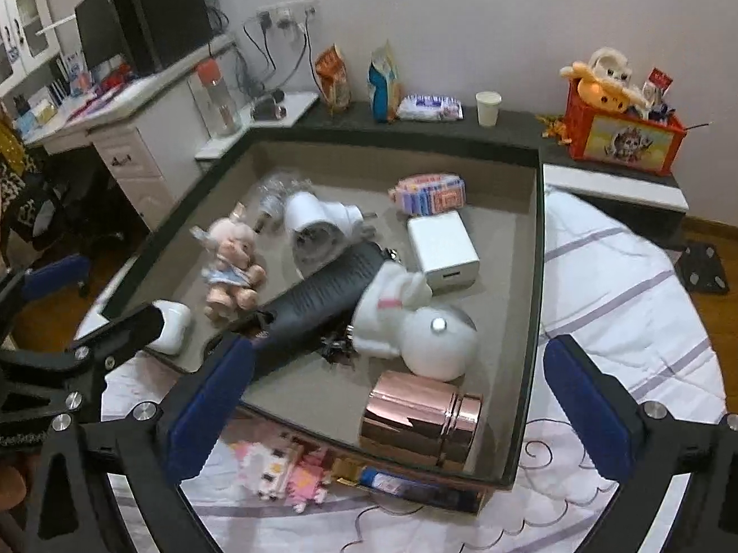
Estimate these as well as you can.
**Please work out how wide the white adapter at (445, 251) is.
A. 7 cm
B. 2 cm
C. 11 cm
D. 4 cm**
D. 4 cm

**Work out whether the doll at (232, 274) or the toy crate at (604, 136) is the more distant one.
A. the doll
B. the toy crate**
B. the toy crate

